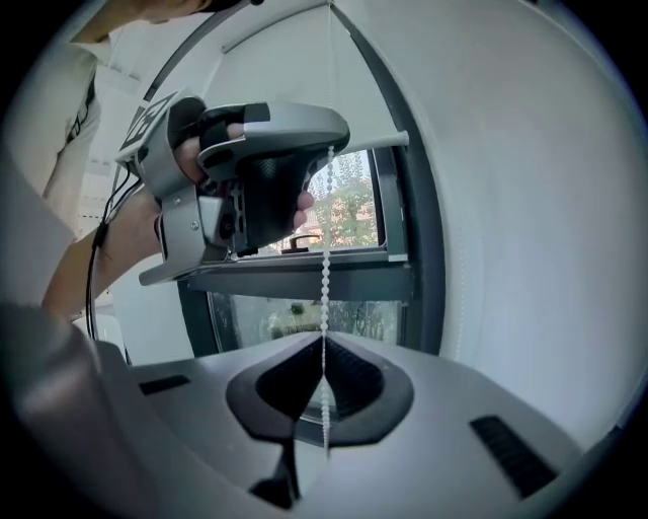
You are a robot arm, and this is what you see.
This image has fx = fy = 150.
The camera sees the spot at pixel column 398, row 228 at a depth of 242mm.
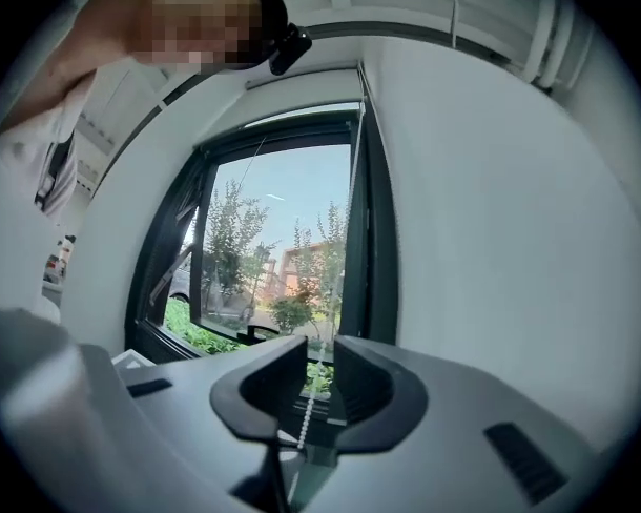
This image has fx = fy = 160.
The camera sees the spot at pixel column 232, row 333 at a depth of 512mm.
